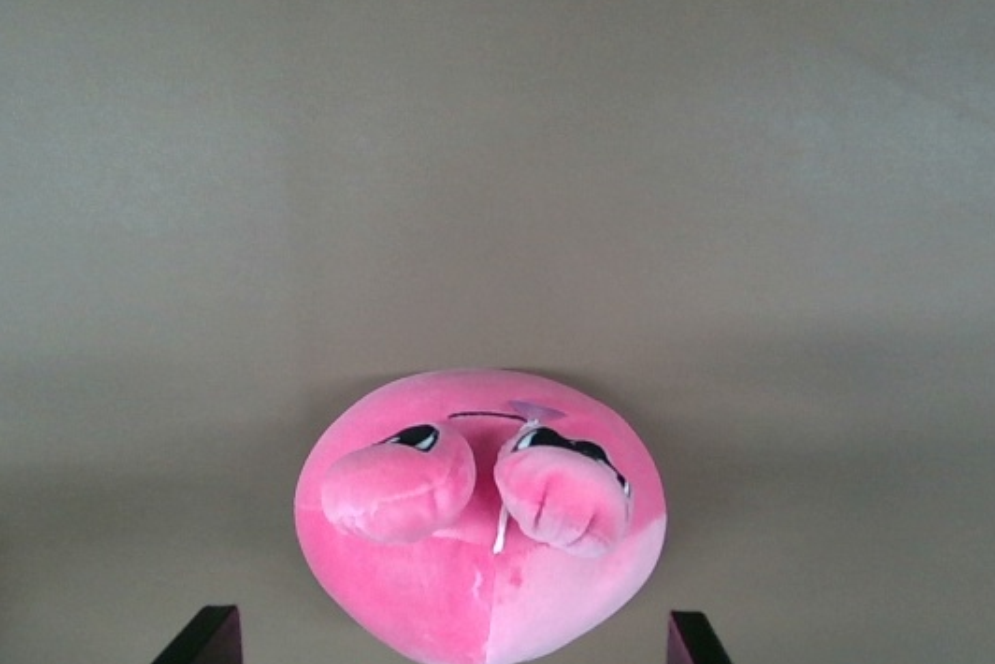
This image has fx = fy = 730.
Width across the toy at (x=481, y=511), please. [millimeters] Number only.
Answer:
155
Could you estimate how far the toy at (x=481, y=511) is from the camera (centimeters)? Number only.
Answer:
28.9
